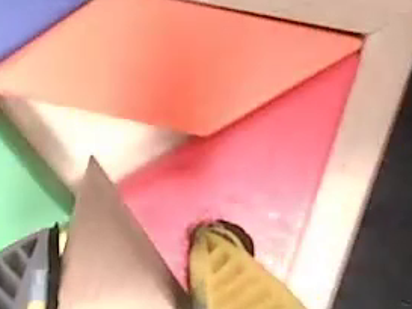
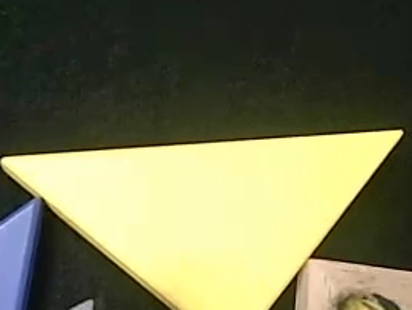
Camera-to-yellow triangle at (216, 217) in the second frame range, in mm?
158 millimeters
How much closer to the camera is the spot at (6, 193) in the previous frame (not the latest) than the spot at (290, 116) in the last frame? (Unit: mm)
37 millimeters
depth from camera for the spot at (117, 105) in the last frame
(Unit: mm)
170 millimeters
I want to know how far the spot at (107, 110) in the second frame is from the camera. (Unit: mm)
169 millimeters
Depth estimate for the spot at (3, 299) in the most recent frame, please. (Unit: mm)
141 millimeters
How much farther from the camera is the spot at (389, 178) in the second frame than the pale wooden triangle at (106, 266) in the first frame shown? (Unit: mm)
61 millimeters
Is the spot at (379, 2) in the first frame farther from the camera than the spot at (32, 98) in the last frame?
No
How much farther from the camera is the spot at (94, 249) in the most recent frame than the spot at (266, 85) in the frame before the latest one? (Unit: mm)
22 millimeters
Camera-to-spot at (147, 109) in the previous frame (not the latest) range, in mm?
134 millimeters
